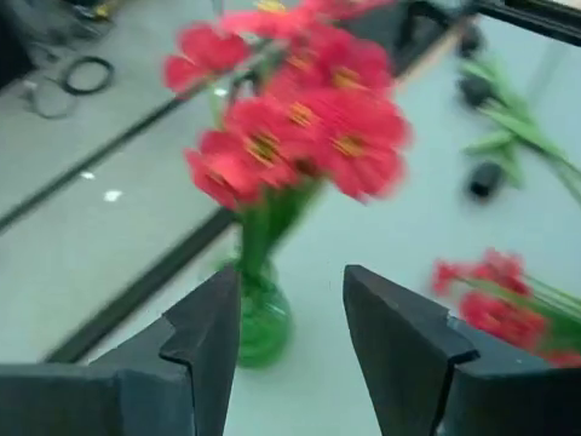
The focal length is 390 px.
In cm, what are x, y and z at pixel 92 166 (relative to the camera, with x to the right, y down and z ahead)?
(-83.8, -21.8, 158.8)

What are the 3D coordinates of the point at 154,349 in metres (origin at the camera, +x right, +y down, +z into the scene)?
(-0.022, 0.021, 0.060)

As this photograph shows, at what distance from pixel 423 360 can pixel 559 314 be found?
0.387m

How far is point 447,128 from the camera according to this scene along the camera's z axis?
52.3 cm

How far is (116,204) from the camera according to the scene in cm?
147.8

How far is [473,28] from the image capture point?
1.988 ft

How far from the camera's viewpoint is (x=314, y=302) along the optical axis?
39.3 centimetres

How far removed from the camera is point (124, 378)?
3.5 centimetres

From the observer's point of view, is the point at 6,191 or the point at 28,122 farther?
the point at 28,122

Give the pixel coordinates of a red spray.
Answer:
(303, 109)

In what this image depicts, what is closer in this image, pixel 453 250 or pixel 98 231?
pixel 453 250

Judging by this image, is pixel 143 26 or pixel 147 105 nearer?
pixel 147 105

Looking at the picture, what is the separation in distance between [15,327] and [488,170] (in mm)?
1404

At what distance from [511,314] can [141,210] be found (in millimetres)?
1348

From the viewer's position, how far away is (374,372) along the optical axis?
0.087m

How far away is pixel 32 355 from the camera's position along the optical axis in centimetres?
114.3

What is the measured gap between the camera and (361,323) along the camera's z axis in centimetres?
9.3

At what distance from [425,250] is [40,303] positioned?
1301mm
